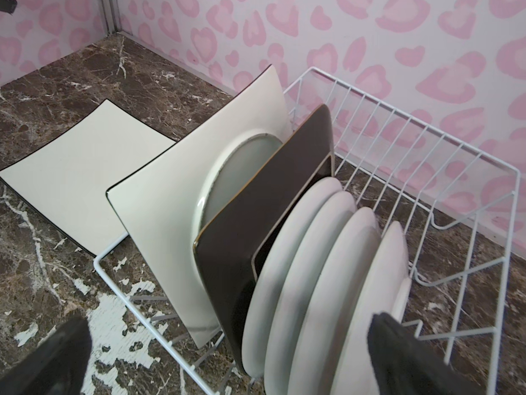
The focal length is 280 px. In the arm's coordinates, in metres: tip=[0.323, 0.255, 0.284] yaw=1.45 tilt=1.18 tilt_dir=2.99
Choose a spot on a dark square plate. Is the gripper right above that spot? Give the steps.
Dark square plate: pixel (263, 212)
Going straight down, the gripper lands at: (207, 385)
Error right in the picture ≈ 0.036 m
Error up in the picture ≈ 0.092 m
Picture right, in the arm's axes = (cos(yaw), sin(yaw)) = (cos(1.45), sin(1.45)) = (0.121, 0.993)
Picture up, in the arm's axes = (-sin(yaw), cos(yaw)) = (-0.993, 0.121)
Move = error right × picture right + error up × picture up = 0.036 × (0.121, 0.993) + 0.092 × (-0.993, 0.121) = (-0.087, 0.047) m
Target = tip + move = (0.323, 0.255) + (-0.087, 0.047) = (0.236, 0.302) m
Length of the move = √((-0.087)² + 0.047²) = 0.099 m
Lined up (within 0.02 m)? 0.099 ≥ 0.02, so no
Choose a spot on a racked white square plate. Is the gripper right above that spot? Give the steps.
Racked white square plate: pixel (167, 199)
Going straight down, the gripper lands at: (207, 385)
Error right in the picture ≈ -0.036 m
Error up in the picture ≈ 0.099 m
Picture right, in the arm's axes = (cos(yaw), sin(yaw)) = (cos(1.45), sin(1.45)) = (0.121, 0.993)
Picture up, in the arm's axes = (-sin(yaw), cos(yaw)) = (-0.993, 0.121)
Move = error right × picture right + error up × picture up = -0.036 × (0.121, 0.993) + 0.099 × (-0.993, 0.121) = (-0.103, -0.024) m
Target = tip + move = (0.323, 0.255) + (-0.103, -0.024) = (0.220, 0.231) m
Length of the move = √((-0.103)² + (-0.024)²) = 0.106 m
Lined up (within 0.02 m)? 0.106 ≥ 0.02, so no
